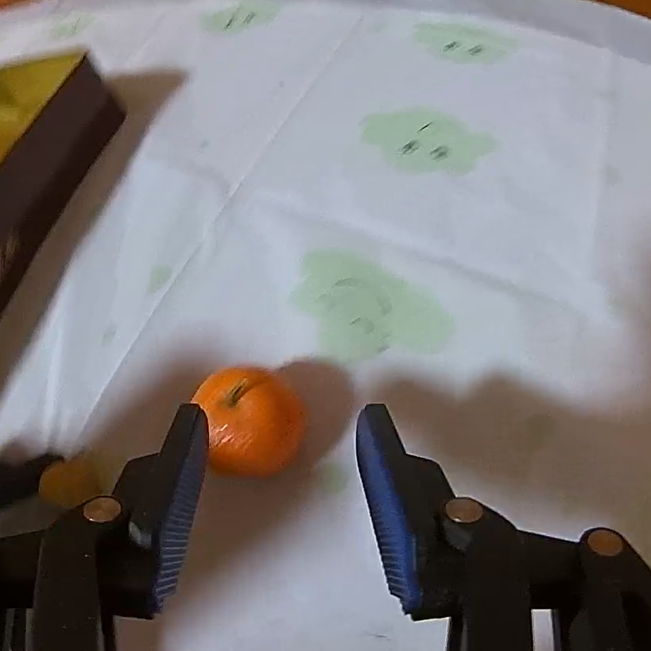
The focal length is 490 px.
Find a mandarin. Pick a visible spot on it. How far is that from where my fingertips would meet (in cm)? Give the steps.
Where the fingertips would meet: at (285, 420), depth ≈ 12.9 cm
Mandarin: at (250, 432), depth ≈ 14.8 cm
Forward = object depth - fingertip depth = 14.8 - 12.9 = 1.9 cm
Right of the fingertips ≈ -1.1 cm
Down from the fingertips ≈ 0.9 cm
Total distance = sqrt(forward^2 + right^2 + down^2) = sqrt(1.9^2 + (-1.1)^2 + 0.9^2) = 2.4 cm
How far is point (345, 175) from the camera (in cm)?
23.2
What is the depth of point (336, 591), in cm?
14.3
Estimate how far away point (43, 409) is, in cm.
20.3
